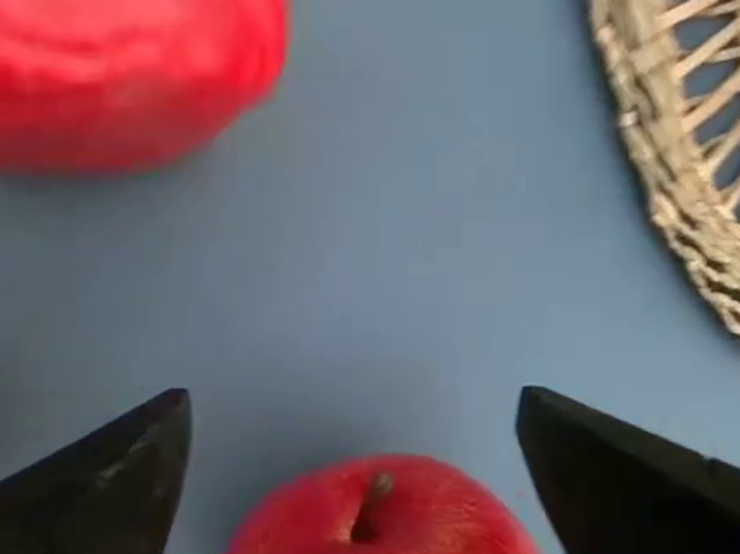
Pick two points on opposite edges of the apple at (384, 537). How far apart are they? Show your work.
Actual span ≈ 6.8 cm
Endpoints: (235, 537), (530, 537)
Apparent span = 530 - 235 = 295 px
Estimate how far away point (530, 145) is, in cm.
17.3
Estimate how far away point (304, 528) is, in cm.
12.4
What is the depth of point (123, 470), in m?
0.075
